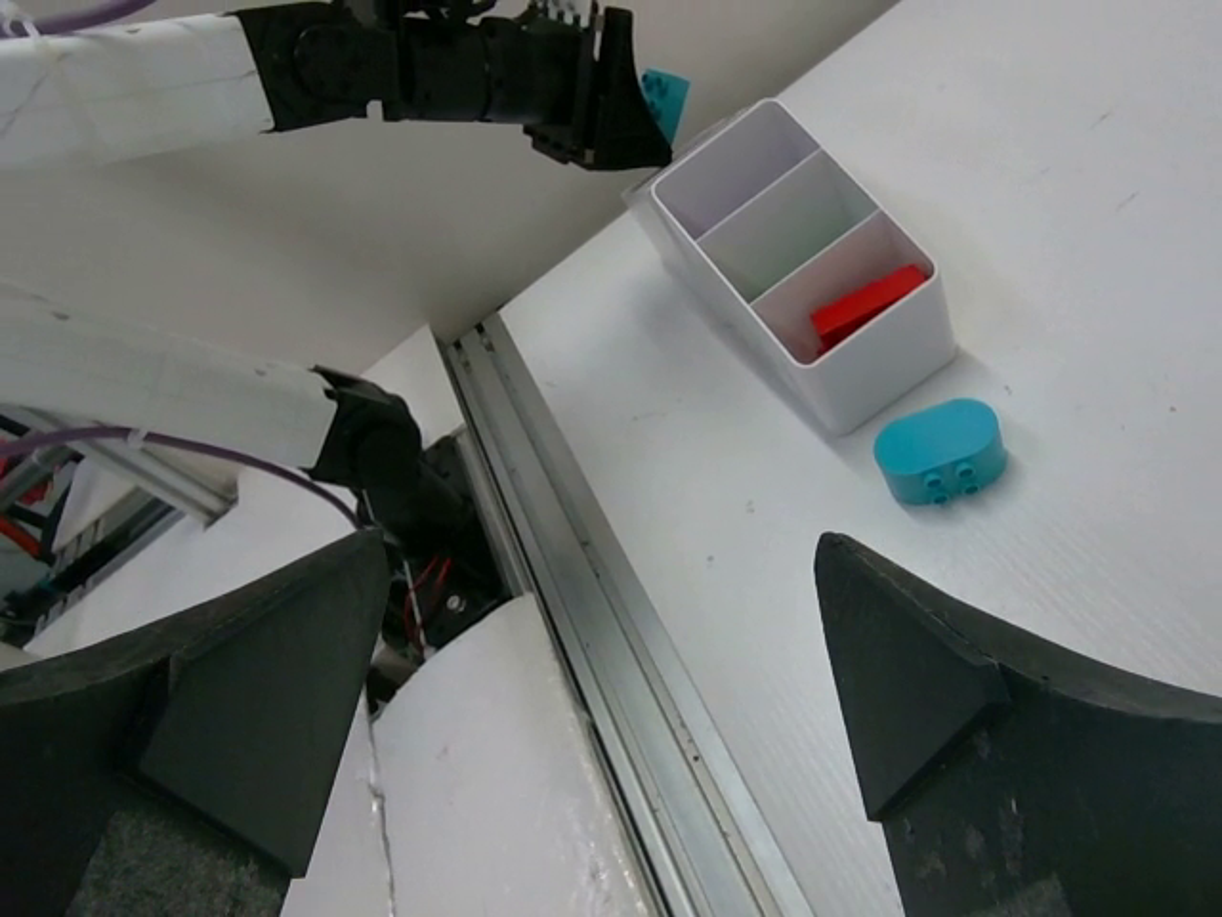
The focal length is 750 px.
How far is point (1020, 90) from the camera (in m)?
0.556
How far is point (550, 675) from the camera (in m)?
0.456
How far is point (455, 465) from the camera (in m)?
0.627
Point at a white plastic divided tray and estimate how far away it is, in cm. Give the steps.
Pixel: (757, 218)
Endpoints: (693, 152), (916, 383)
Span in pixels = √((916 − 693)² + (383 − 152)²) = 321 px
Physical span ≈ 19.7 cm
Depth = focal length × physical span ÷ span in pixels = 750 × 19.7 ÷ 321 = 46.0 cm
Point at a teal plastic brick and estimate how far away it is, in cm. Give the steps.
Pixel: (940, 453)
Endpoints: (885, 475), (998, 434)
Span in pixels = √((998 − 885)² + (475 − 434)²) = 120 px
Physical span ≈ 5.8 cm
Depth = focal length × physical span ÷ span in pixels = 750 × 5.8 ÷ 120 = 36.2 cm
